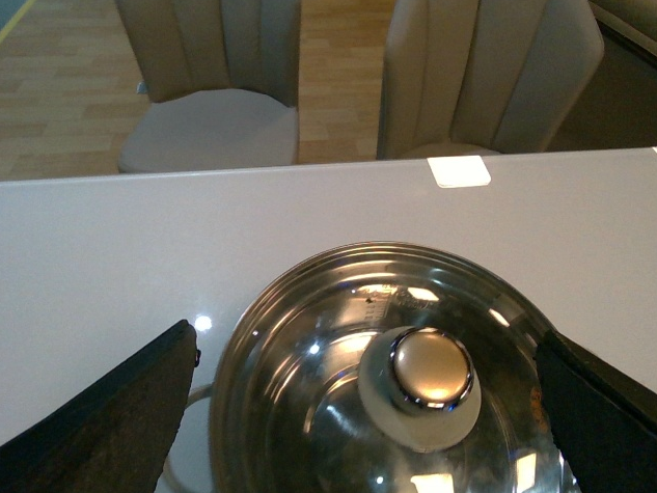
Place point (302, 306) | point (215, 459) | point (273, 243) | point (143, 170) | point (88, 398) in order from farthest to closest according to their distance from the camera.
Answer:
point (143, 170), point (273, 243), point (302, 306), point (215, 459), point (88, 398)

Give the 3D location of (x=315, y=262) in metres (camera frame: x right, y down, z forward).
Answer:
(-0.010, 0.012, 0.318)

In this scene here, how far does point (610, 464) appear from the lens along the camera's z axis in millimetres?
77

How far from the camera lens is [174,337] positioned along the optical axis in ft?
0.297

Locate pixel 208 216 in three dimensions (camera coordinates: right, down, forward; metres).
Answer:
(-0.160, -0.040, 0.551)

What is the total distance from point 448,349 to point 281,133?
1040 mm

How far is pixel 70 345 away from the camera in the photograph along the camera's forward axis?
429 millimetres

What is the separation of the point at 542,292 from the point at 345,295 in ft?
0.985

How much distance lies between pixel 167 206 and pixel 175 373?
20.25 inches

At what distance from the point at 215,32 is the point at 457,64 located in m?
0.697

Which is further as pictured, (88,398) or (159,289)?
(159,289)

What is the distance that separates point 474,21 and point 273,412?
984mm

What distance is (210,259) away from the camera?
1.661ft

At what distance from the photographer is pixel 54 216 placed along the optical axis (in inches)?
21.38

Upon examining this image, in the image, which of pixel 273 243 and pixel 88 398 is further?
pixel 273 243

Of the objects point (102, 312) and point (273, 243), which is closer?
point (102, 312)

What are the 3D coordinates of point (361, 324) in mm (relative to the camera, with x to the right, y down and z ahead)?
(27, 63, 337)

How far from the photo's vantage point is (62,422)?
0.066 meters

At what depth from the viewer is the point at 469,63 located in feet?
3.311

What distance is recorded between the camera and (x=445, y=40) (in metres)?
0.949

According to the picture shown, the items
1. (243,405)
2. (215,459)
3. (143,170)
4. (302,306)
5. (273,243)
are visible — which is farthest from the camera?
(143,170)

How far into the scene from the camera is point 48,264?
494 millimetres

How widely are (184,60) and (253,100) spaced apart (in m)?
0.232
